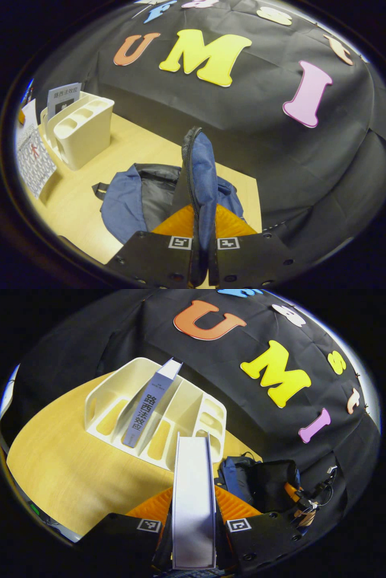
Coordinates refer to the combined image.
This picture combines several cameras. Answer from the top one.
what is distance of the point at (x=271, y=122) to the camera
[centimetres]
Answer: Approximately 43.5 centimetres
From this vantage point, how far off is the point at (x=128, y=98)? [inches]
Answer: Approximately 25.4 inches
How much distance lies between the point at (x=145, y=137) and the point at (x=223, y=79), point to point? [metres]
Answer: Approximately 0.461 metres
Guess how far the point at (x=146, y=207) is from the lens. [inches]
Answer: Approximately 11.3 inches
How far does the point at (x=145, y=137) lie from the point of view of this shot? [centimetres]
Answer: Approximately 62.4 centimetres
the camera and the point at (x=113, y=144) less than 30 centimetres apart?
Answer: No
